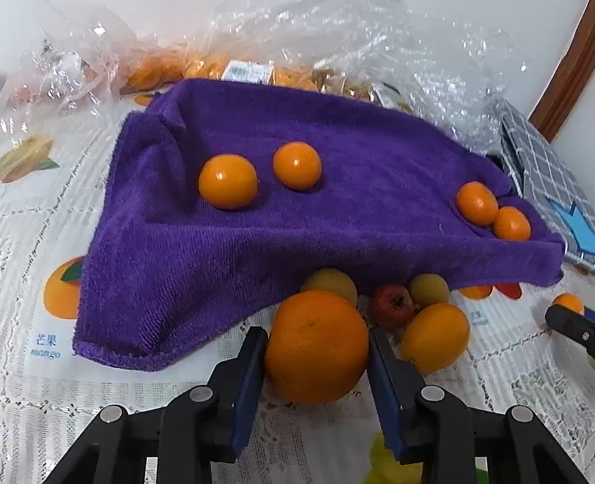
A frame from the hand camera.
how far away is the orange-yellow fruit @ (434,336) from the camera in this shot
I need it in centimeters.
12.6cm
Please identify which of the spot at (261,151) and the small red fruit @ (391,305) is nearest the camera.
The small red fruit @ (391,305)
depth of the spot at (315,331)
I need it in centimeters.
10.1cm
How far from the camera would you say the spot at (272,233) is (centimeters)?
13.0cm
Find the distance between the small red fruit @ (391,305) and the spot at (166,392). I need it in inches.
4.3in
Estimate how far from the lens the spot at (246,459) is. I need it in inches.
3.8in
